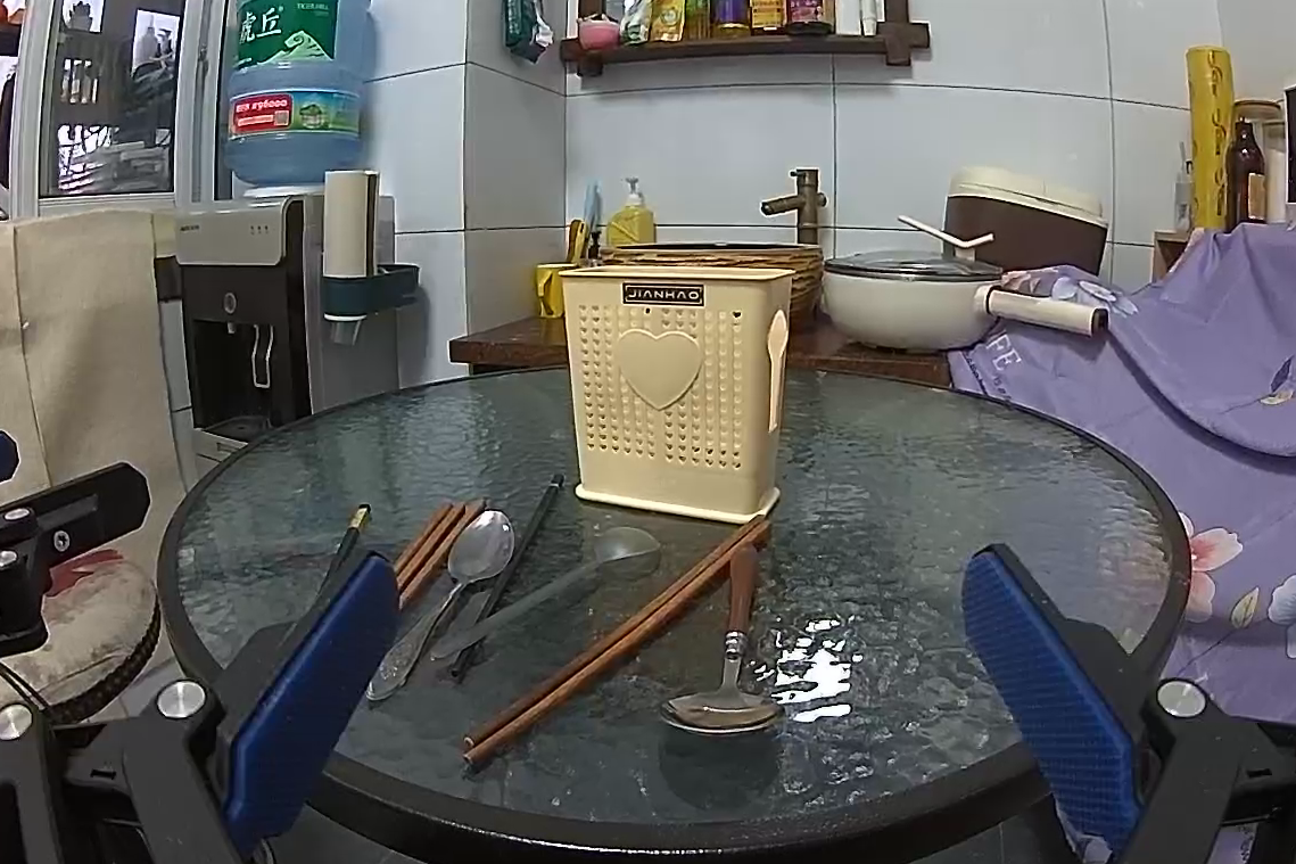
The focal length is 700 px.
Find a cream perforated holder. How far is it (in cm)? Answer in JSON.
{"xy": [673, 354], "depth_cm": 42.7}
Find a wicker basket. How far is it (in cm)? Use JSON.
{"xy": [811, 251], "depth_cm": 113.9}
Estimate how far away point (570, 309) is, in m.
0.449
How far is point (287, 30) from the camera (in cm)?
94.8
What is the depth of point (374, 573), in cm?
9.9
